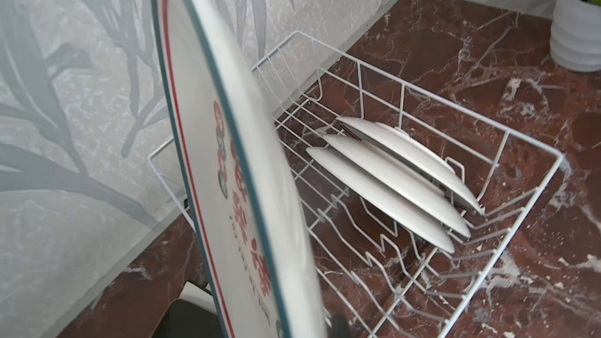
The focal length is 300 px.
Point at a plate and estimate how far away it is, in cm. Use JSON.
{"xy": [386, 199], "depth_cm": 26.6}
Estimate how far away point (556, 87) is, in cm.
48.8
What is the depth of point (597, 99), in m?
0.460
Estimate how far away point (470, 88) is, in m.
0.531
